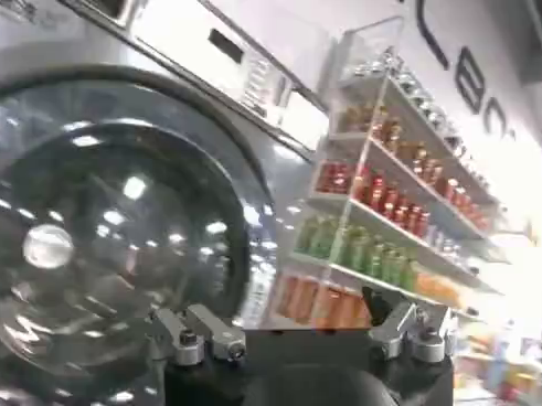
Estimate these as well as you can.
What's the distance from my viewpoint to point (320,32) (cm)? A rough figure will do. Don't use digits.
two hundred centimetres
need distance point (277,202) to point (137,73)
In cm, please. A rough figure will do. Don't use digits.
thirty-four centimetres
Is point (317,31) nearer than 110 centimetres to the camera or not?
no
Estimate the camera's range to point (277,202). In cm, please. A rough figure will do. Don't use digits.
seventy-three centimetres
Camera distance of point (266,253) (cm)? A rough figure will do. Don't use digits.
seventy-two centimetres
Quick check: how far is point (317,31) from point (266,253) (cm)? A rough figure will do. Don't use digits.
one hundred sixty-five centimetres
What's the distance to point (137,73) from the camera position (cm)? A rough figure will do. Don't use digits.
fifty-two centimetres
Where along the depth axis is point (461,135), counting from the camera (cm)? A rough figure will do. Don't use digits.
three hundred forty-three centimetres
